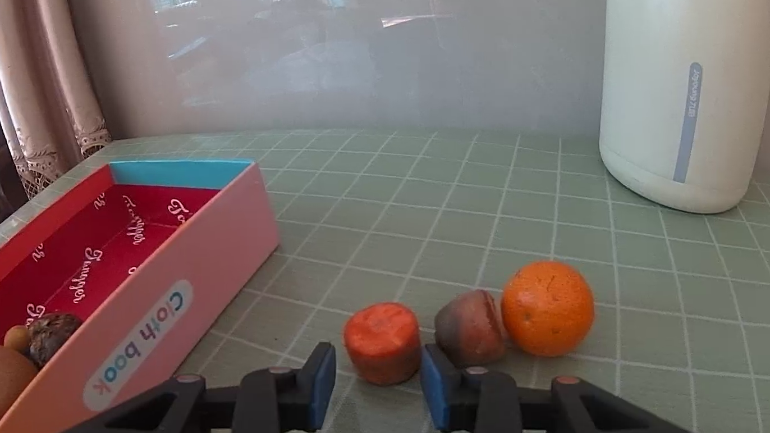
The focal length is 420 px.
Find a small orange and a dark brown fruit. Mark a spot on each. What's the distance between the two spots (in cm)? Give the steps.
Small orange: pixel (548, 299), depth ≈ 15.0 cm
Dark brown fruit: pixel (466, 324), depth ≈ 15.6 cm
Offset in the image plane ≈ 3.3 cm
Depth offset = 15.6 - 15.0 = 0.6 cm
Straight-line distance = sqrt(offset in the image plane^2 + depth offset^2) = sqrt(3.3^2 + 0.6^2) = 3.4 cm
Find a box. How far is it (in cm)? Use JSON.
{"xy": [101, 270], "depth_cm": 26.5}
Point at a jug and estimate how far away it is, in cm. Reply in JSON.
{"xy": [688, 7], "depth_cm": 15.8}
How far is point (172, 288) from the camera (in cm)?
17.9
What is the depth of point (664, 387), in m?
0.141
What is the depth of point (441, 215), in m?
0.265
